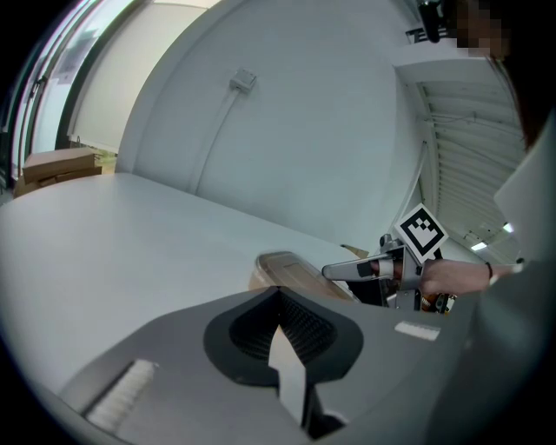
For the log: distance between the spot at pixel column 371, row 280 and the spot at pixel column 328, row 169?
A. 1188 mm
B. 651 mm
B
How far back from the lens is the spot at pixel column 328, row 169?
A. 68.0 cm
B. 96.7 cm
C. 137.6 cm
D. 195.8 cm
A
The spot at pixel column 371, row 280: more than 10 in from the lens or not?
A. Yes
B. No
B
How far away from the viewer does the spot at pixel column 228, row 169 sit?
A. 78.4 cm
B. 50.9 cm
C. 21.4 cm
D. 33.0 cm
B
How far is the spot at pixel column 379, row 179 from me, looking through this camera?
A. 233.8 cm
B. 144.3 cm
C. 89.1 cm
C
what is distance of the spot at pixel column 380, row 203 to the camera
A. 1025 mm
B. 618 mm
A
